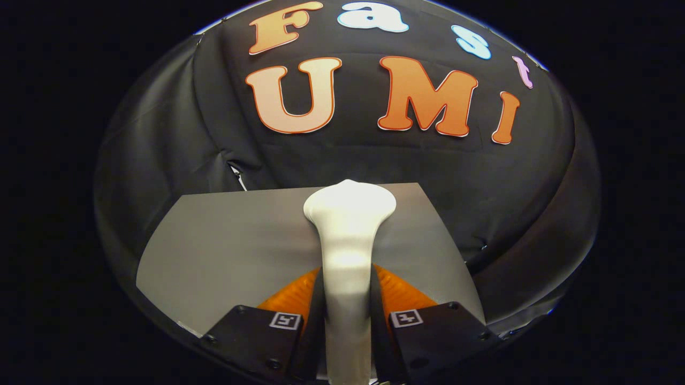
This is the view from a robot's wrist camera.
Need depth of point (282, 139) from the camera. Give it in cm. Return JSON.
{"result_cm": 64.1}
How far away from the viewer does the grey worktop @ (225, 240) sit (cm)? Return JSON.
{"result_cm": 17.2}
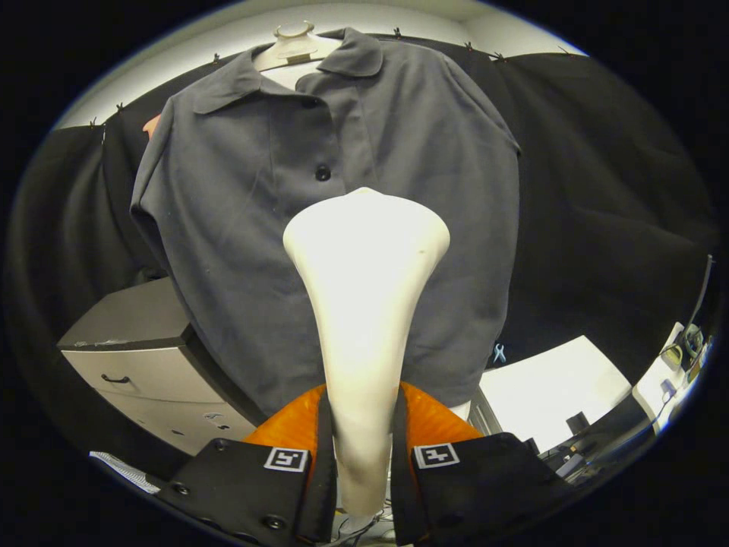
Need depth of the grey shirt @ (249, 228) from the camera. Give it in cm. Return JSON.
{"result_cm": 24.0}
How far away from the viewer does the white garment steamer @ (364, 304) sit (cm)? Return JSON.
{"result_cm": 12.4}
